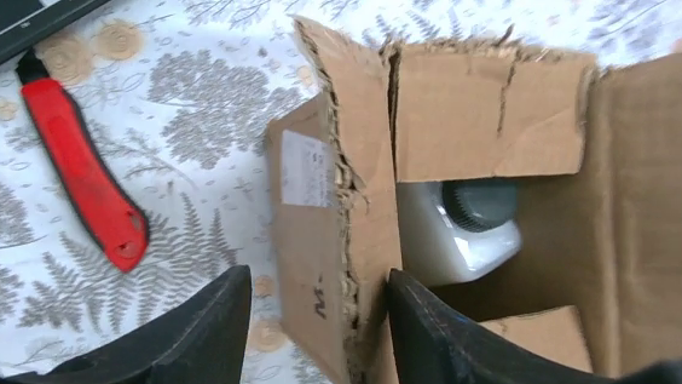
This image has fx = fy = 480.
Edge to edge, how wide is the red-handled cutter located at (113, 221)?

The red-handled cutter located at (113, 221) measures 2.9 cm across.

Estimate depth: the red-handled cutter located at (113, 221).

As far as I can tell, the red-handled cutter located at (113, 221) is 32.5 cm from the camera.

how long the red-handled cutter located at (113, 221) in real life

Measured end to end, the red-handled cutter located at (113, 221) is approximately 15.9 cm.

